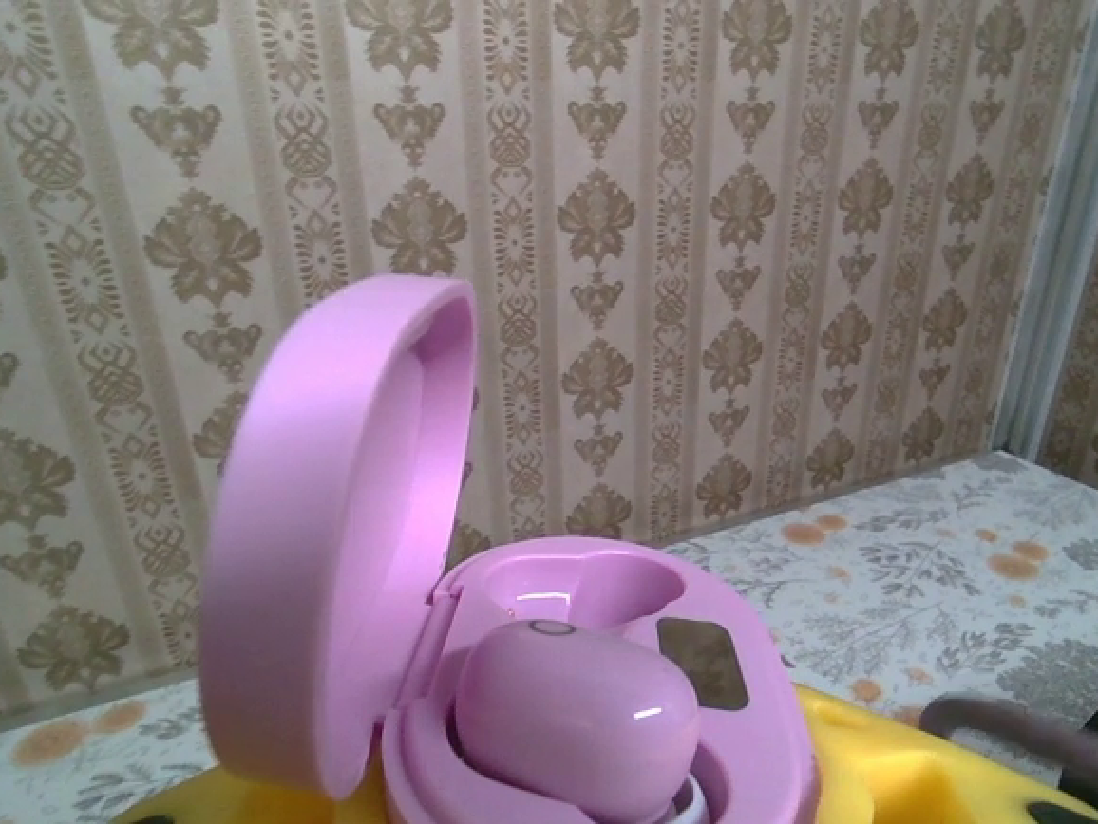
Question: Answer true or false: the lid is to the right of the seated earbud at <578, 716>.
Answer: false

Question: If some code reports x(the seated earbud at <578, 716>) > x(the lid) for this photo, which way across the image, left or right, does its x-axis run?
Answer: right

